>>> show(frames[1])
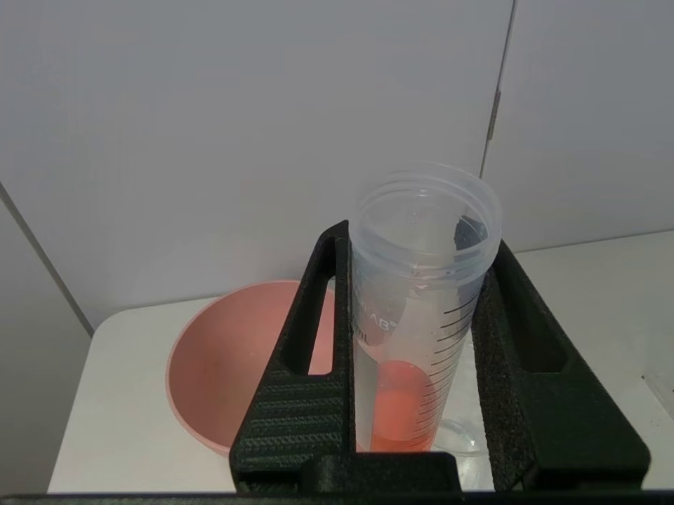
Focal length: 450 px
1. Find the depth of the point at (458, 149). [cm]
Roughly 40.9 cm from the viewpoint.
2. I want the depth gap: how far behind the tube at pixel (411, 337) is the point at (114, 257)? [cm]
Around 32.1 cm, I think.
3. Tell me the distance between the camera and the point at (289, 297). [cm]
Around 39.6 cm.
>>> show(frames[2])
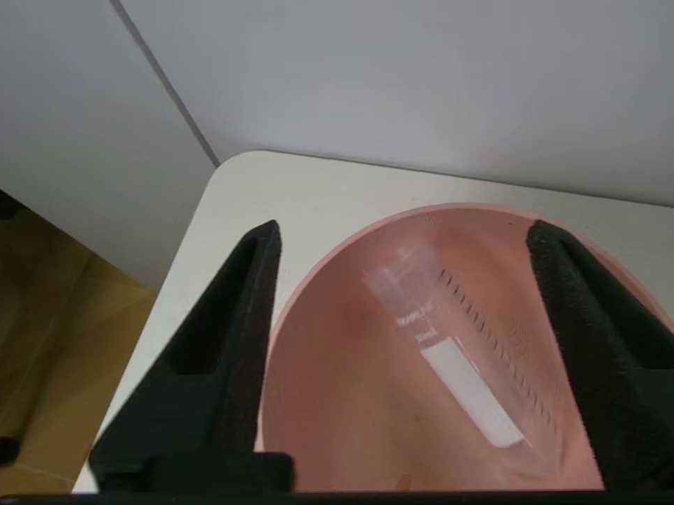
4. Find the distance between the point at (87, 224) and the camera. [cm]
The camera is 57.9 cm from the point at (87, 224).
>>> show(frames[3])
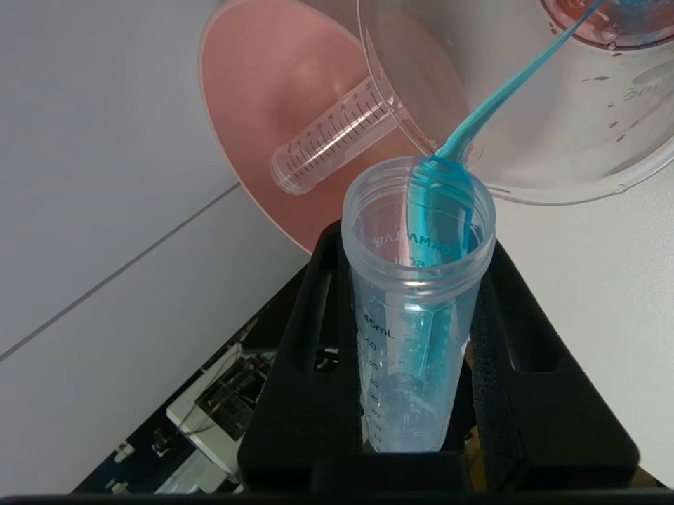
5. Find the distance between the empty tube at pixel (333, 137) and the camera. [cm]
It's roughly 23.6 cm from the lens.
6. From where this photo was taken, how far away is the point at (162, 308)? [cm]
I'd estimate 48.3 cm.
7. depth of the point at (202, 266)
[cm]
Close to 49.7 cm.
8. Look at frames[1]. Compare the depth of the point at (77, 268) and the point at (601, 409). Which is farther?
The point at (77, 268).
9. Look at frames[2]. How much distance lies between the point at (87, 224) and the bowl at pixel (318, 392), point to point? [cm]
Best guess: 49.8 cm.
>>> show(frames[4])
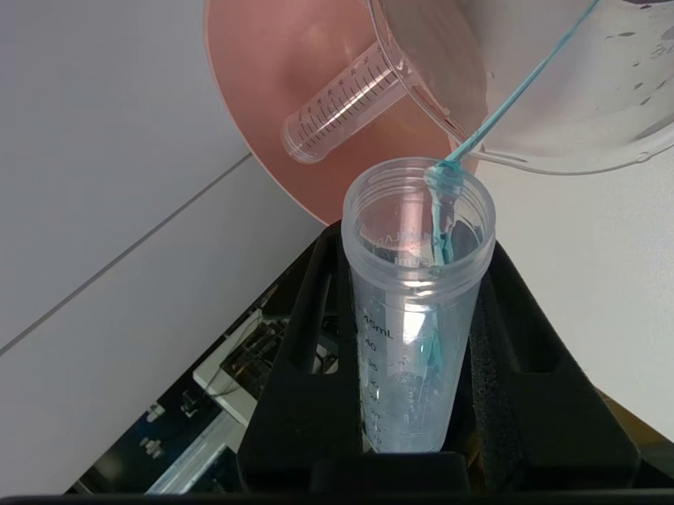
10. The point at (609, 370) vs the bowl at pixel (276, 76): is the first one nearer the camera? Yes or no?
No.
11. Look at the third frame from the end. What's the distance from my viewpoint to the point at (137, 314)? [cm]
I'd estimate 107.2 cm.
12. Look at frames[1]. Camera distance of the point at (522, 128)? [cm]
40.3 cm or so.
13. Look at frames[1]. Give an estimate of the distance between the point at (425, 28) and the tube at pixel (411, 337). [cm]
Around 29.8 cm, point to point.
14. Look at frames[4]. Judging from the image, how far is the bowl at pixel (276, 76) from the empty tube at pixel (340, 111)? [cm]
It comes to 5.4 cm.
